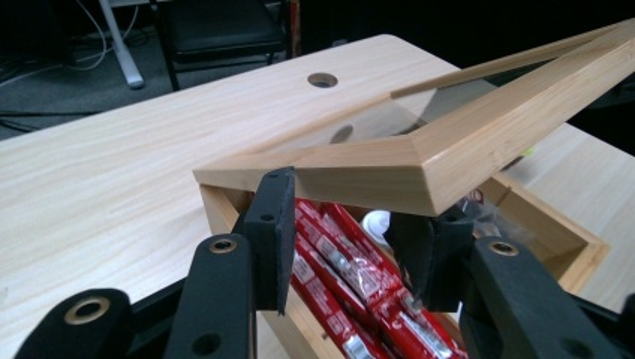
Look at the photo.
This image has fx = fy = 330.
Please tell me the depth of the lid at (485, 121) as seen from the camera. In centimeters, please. 9.0 cm
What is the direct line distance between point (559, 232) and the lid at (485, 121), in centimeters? 23.4 cm
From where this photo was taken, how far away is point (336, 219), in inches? 9.7 in
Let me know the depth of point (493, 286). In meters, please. 0.061 m
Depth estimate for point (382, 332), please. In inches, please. 7.6 in
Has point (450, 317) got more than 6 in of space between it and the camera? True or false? true
